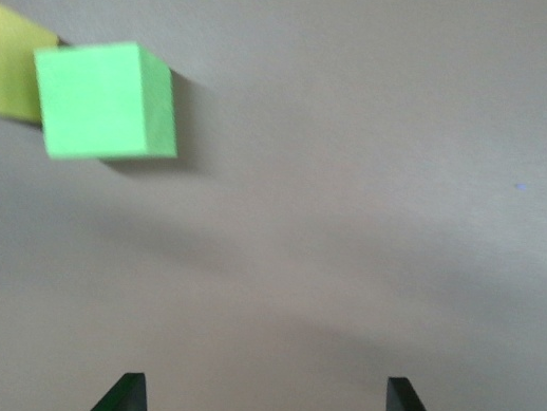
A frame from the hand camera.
In this picture, how far from the camera is the green block @ x=107, y=104?
23.3 cm.
Width of the green block @ x=107, y=104 please.
8.0 cm.
